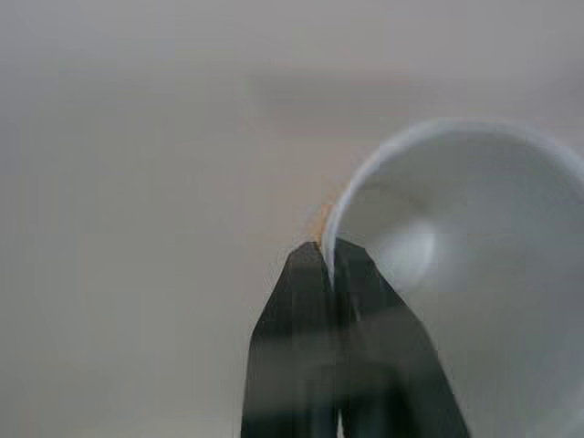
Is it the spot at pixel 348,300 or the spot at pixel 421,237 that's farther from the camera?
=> The spot at pixel 421,237
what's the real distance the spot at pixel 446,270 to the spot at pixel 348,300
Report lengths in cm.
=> Approximately 8.5 cm
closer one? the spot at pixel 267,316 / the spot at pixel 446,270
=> The spot at pixel 267,316
